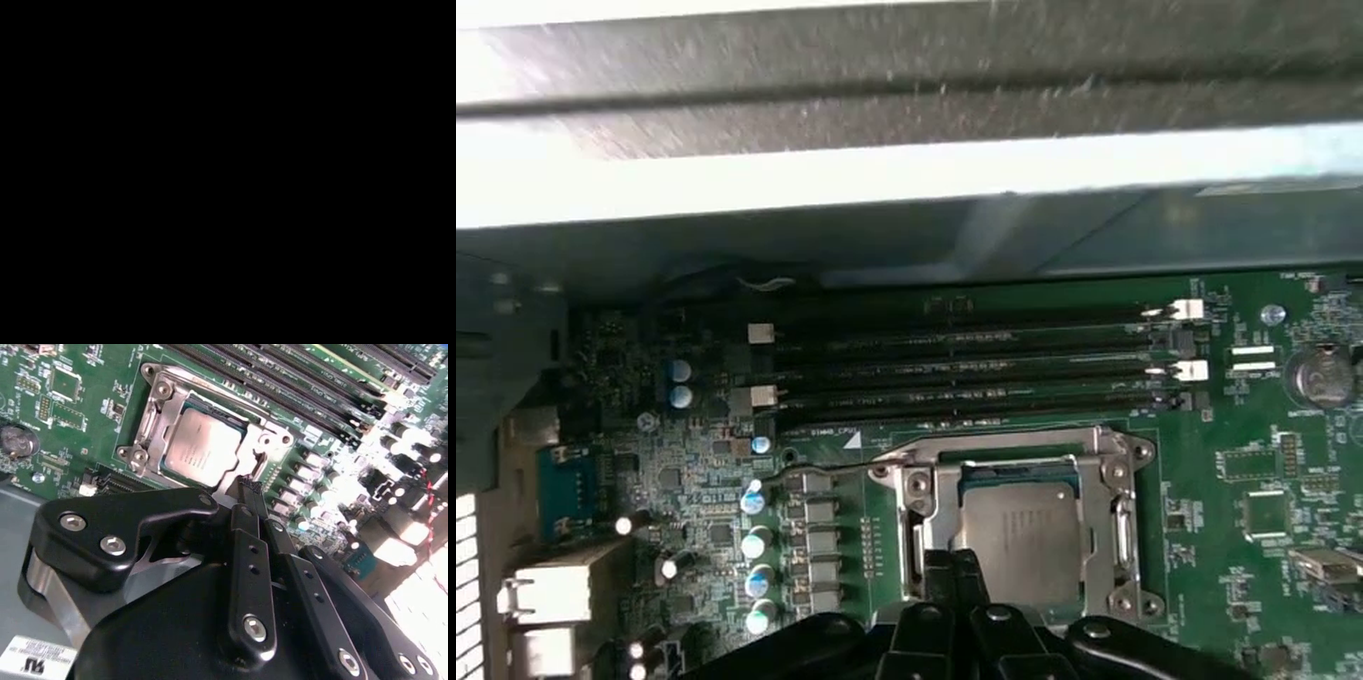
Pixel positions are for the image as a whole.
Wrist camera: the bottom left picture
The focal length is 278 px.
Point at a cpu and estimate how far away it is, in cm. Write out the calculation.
Position in the image: (204, 443)
Edge pixels: (172, 435), (236, 463)
Size in the image = sqrt((236 - 172)^2 + (463 - 435)^2) = 70 px
Actual size: about 4.4 cm
Distance = focal length * actual size / size in the image = 278 * 4.4 / 70 = 17.5 cm
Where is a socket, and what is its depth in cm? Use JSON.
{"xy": [218, 412], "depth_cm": 17.1}
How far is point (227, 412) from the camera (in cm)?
17.1
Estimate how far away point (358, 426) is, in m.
0.16
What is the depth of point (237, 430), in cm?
17.1
